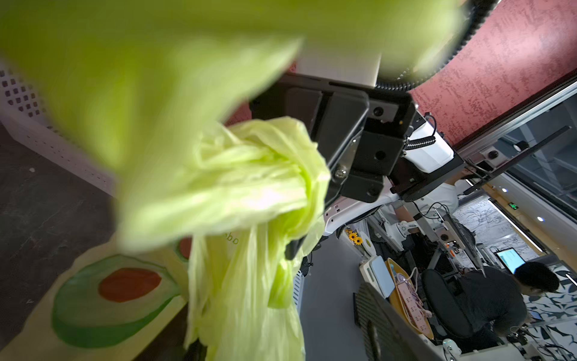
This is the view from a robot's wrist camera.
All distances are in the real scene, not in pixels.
**Distance of the spot at (x=498, y=155) relative to the spot at (x=440, y=128)?**
About 171 millimeters

**Please report the distance between the lens and the spot at (x=326, y=113).**
About 109 millimeters

**Estimate, in the real 3D scene, the distance from the spot at (x=491, y=84) to the spot at (x=489, y=142).**
About 163 millimeters

**depth from camera for the spot at (x=489, y=142)**
About 634 millimeters

**Let me know whether the spot at (x=440, y=128) is farther from the camera than 310 millimeters. True or false?**
True

**the spot at (x=368, y=233) vs the spot at (x=491, y=84), which is further away**
The spot at (x=368, y=233)

**how far apart the spot at (x=326, y=113) and the spot at (x=454, y=86)**
About 724 millimeters

**what depth is the spot at (x=454, y=86) at**
About 602 millimeters

